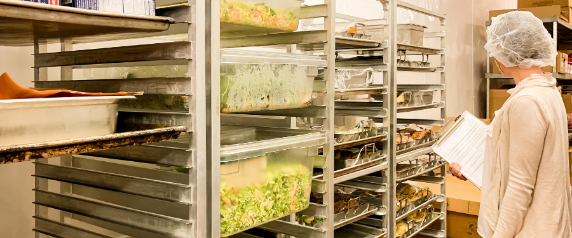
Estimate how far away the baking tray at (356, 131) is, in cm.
236.7
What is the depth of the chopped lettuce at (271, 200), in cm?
171.3
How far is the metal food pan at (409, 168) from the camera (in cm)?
281.1
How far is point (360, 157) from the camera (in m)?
2.355
